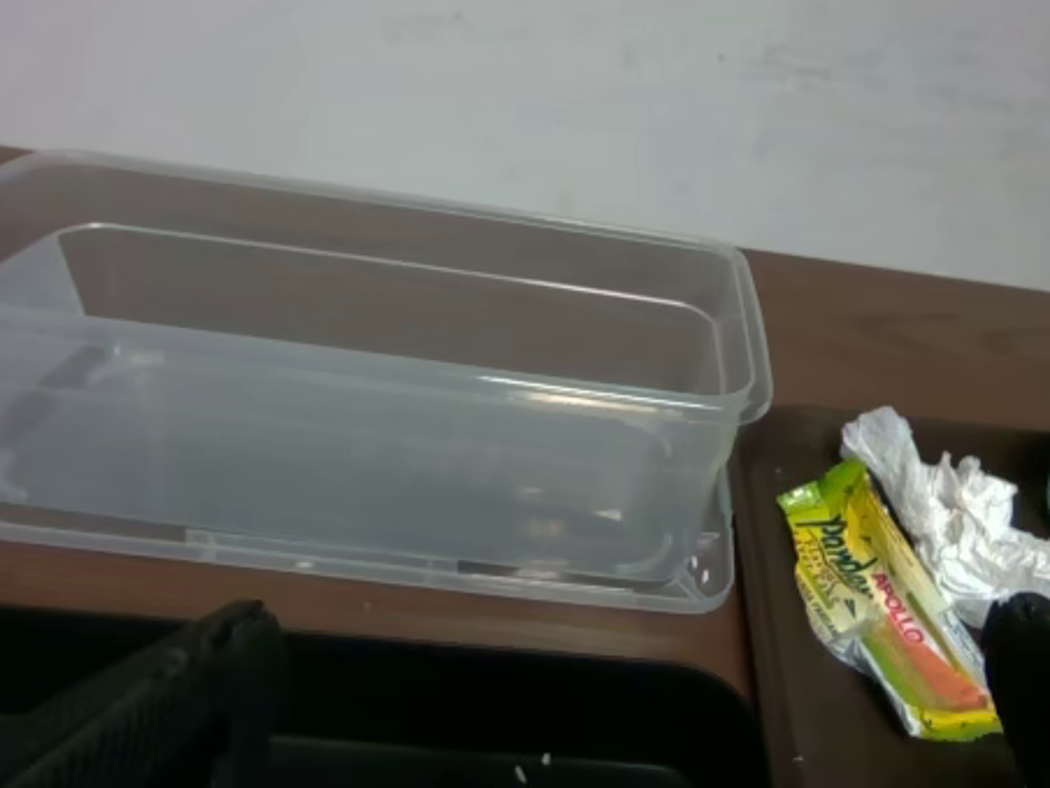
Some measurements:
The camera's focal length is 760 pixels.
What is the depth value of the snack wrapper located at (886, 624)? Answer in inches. 11.7 in
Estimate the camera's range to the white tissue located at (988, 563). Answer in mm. 315 mm
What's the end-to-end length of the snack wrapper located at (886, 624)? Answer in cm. 12.2 cm
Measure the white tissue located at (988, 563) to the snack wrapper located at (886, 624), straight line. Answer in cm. 5.6 cm
